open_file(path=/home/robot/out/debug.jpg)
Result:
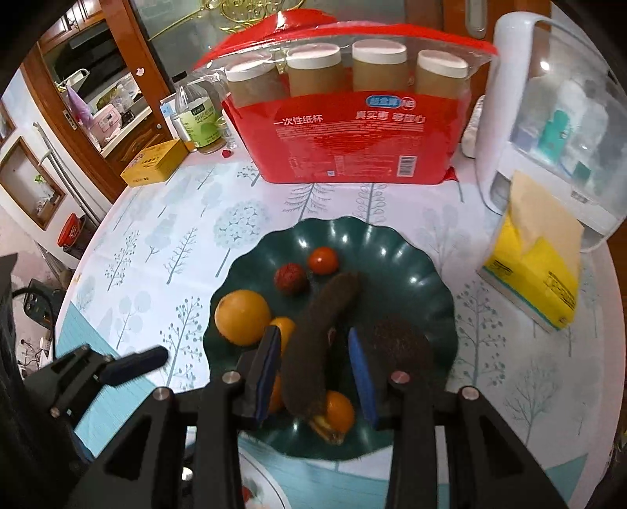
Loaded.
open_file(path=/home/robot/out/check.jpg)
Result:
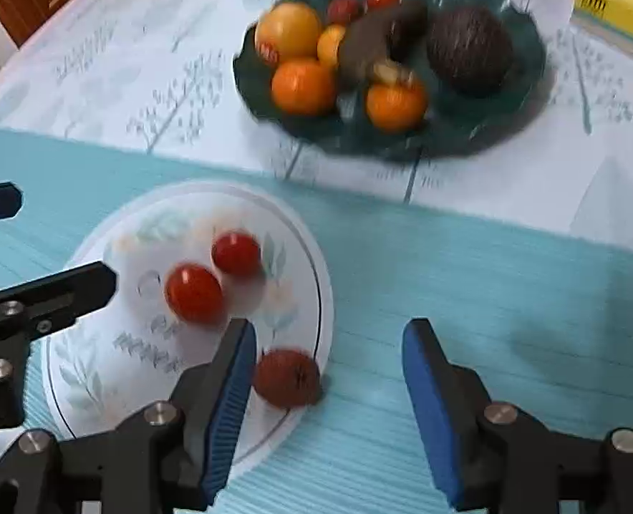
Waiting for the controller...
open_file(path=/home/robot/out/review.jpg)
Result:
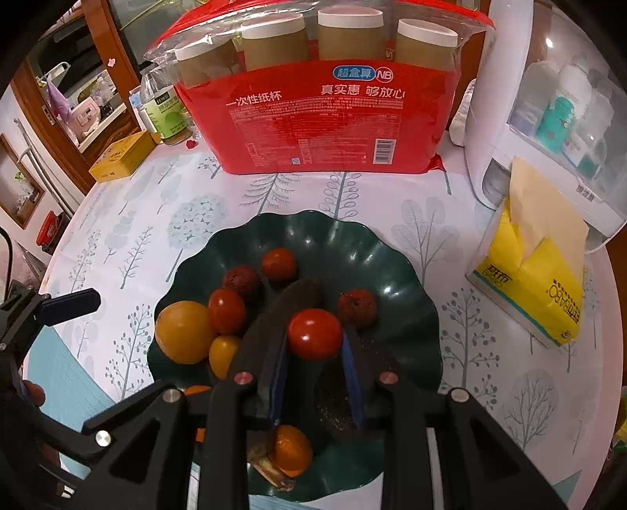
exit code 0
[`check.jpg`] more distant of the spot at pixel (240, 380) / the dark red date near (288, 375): dark red date near (288, 375)
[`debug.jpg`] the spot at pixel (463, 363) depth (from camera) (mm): 187
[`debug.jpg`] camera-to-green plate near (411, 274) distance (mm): 223
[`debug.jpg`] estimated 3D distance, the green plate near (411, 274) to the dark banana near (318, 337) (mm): 112
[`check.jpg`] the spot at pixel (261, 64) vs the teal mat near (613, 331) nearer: teal mat near (613, 331)
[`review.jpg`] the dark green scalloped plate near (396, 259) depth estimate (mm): 183
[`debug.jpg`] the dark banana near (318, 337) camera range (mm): 183
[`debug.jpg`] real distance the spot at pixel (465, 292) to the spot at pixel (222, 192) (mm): 372
